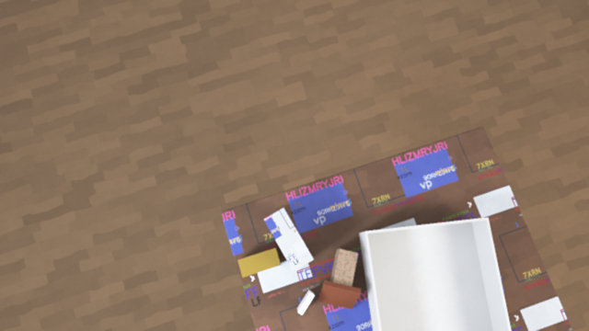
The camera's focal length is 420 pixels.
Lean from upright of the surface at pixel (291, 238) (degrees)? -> roughly 90°
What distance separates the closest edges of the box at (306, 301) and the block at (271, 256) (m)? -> roughly 0.092 m
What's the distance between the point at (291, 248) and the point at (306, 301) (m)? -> roughly 0.126 m
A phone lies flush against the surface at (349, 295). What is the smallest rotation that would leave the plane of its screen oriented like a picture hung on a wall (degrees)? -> roughly 33°
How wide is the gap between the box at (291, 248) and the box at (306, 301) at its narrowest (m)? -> roughly 0.061 m
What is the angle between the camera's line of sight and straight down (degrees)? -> roughly 12°
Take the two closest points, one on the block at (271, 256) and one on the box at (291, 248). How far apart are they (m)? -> roughly 0.010 m
